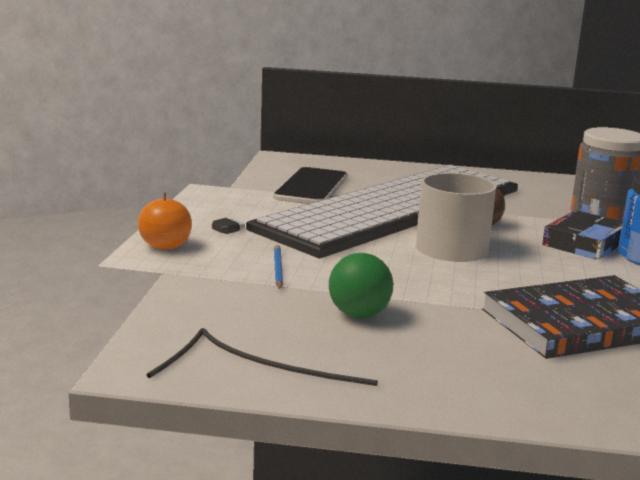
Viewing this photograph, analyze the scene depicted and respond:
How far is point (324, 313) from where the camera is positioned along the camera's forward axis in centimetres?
93.7

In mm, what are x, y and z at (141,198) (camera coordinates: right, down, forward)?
(-721, -168, 3662)

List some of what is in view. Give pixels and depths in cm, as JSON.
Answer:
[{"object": "plug", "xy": [227, 225], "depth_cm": 114.0}]

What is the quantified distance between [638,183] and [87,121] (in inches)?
107.30

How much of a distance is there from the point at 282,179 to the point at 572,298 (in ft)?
1.841

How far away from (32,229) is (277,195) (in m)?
2.311

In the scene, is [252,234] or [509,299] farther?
[252,234]

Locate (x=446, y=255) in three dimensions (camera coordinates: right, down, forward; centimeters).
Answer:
(15.2, 1.9, 108.9)

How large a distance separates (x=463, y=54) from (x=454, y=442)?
3.531 m

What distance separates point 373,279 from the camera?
89.4 cm

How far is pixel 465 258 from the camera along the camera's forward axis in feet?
3.573

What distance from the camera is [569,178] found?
145.9cm

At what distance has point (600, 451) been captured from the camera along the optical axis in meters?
0.721

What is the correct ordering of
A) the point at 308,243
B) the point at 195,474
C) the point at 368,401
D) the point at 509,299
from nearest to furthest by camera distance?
the point at 368,401 → the point at 509,299 → the point at 308,243 → the point at 195,474

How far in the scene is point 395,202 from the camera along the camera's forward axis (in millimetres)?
1243

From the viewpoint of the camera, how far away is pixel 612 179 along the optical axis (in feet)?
3.978

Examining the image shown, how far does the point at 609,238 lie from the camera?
44.36 inches

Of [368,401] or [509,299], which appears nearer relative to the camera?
[368,401]
